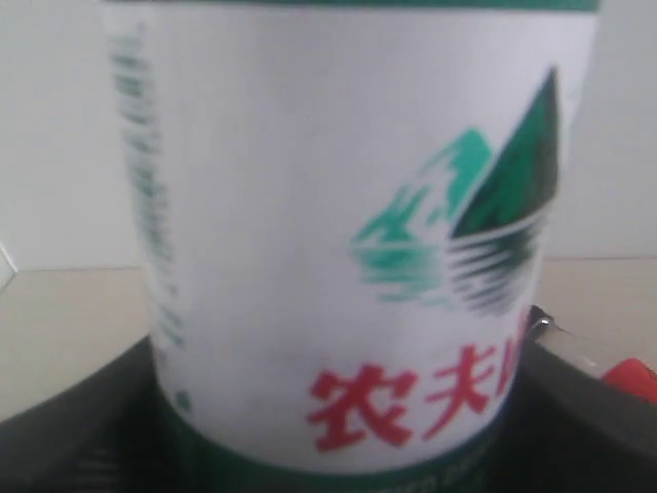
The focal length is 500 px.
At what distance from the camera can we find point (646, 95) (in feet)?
1.369

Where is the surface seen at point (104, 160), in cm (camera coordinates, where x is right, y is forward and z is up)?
(-22.3, 51.1, 6.3)

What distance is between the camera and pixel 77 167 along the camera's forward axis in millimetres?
519

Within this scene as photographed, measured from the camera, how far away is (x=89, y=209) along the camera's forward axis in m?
0.554

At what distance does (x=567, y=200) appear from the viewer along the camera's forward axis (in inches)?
19.46

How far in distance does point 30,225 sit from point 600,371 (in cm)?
59.1

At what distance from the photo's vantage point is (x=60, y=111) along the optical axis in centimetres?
47.5

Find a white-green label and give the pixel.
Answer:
(339, 227)

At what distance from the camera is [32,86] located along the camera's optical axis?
459 mm

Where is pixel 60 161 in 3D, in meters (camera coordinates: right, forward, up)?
(-0.270, 0.516, 0.063)

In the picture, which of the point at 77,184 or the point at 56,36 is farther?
the point at 77,184

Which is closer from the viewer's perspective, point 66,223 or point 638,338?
point 638,338

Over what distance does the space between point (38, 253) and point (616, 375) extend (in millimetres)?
594

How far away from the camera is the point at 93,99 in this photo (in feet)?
1.516

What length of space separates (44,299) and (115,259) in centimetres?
8.3

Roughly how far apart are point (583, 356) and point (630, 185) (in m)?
0.167

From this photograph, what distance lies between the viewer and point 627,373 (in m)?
0.348
